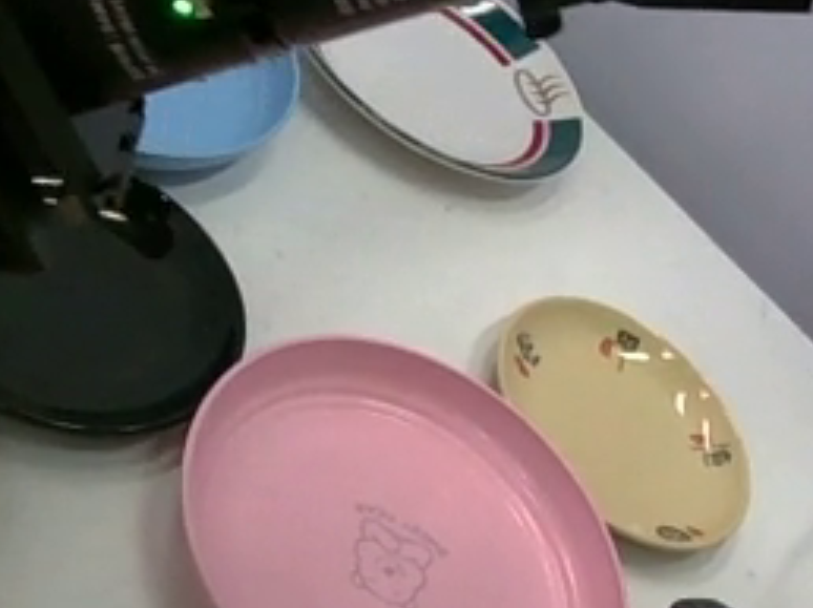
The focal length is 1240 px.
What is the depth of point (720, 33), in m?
0.79
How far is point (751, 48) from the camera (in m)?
0.78
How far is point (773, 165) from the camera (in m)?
0.80
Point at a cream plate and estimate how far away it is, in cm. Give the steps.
Location: (647, 433)
Edge pixels: (536, 302), (726, 538)
Apparent size = sqrt((726 - 536)**2 + (538 - 302)**2) = 303 px
Actual size ~ 15.2 cm
Depth = focal length * actual size / apparent size = 1240 * 15.2 / 303 = 62.2 cm
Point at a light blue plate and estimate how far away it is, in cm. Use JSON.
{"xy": [206, 124], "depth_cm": 60.1}
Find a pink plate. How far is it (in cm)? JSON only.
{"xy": [401, 552], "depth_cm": 51.4}
